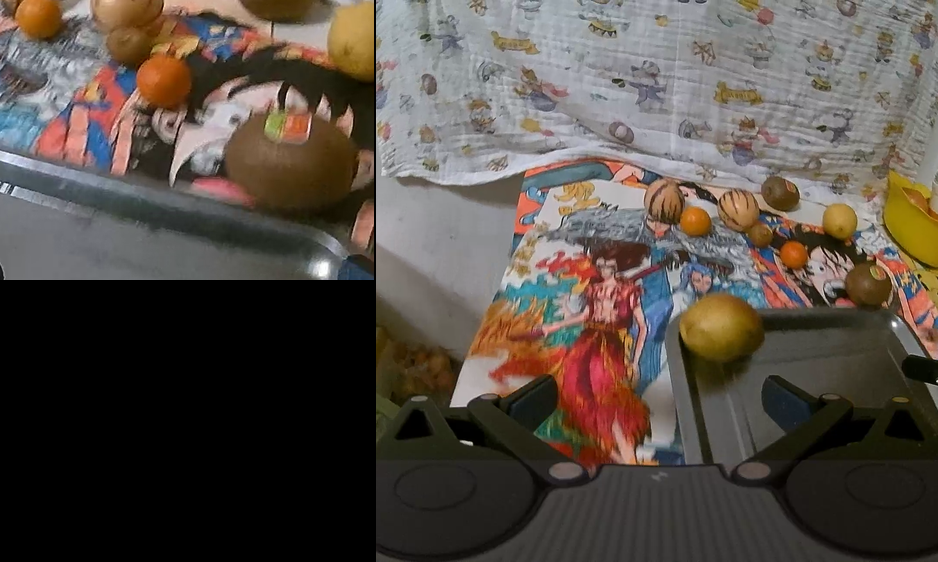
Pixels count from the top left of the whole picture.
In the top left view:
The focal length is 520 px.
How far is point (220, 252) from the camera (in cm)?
23.5
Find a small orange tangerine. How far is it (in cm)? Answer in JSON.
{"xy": [163, 80], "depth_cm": 30.8}
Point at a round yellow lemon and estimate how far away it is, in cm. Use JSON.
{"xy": [370, 40], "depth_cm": 31.5}
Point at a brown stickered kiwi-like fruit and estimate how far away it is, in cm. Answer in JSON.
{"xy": [292, 158], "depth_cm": 22.6}
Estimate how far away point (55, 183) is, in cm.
26.1
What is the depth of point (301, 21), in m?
0.407
